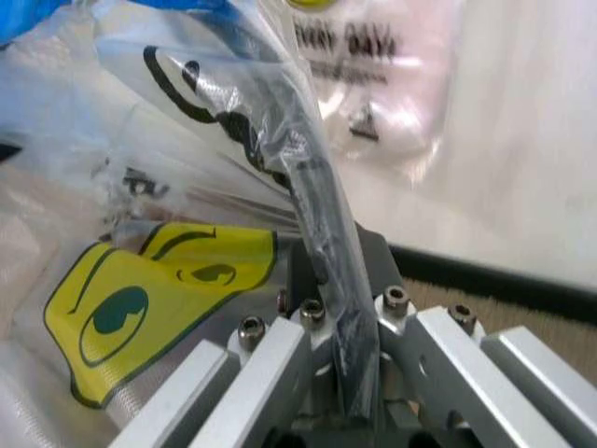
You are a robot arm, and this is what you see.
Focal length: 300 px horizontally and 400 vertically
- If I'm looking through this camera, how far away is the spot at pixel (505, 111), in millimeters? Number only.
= 352
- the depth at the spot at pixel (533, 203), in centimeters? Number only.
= 38.9
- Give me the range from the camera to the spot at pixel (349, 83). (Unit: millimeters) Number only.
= 359
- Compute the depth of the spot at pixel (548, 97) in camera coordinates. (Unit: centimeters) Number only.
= 32.9
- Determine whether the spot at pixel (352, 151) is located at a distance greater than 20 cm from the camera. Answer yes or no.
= Yes.
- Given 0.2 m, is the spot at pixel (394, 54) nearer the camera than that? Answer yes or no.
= No.
